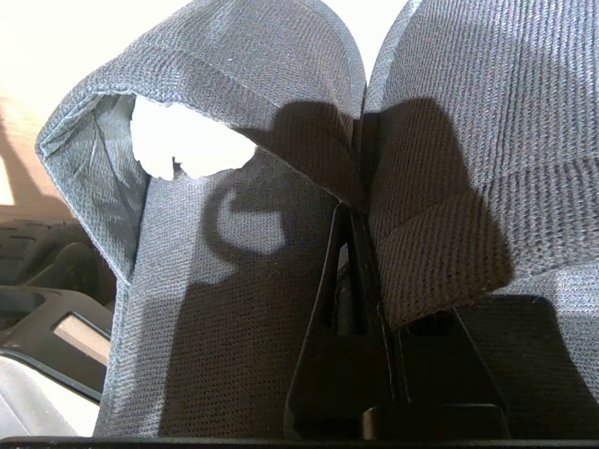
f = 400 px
From where the picture was taken, the point at 47,351 is about 0.282 metres away.
Seen from the camera, of the point at 80,373 and the point at 88,268 the further one is the point at 88,268.
Straight-line distance, the point at 29,85 to the point at 39,184: 0.109 metres.
Seen from the camera, the point at 5,83 lies at a depth of 0.453 metres.
The estimated distance from the point at 5,83 to the point at 47,351 is 0.319 metres.
The scene depth at the point at 23,225 is 0.439 metres.
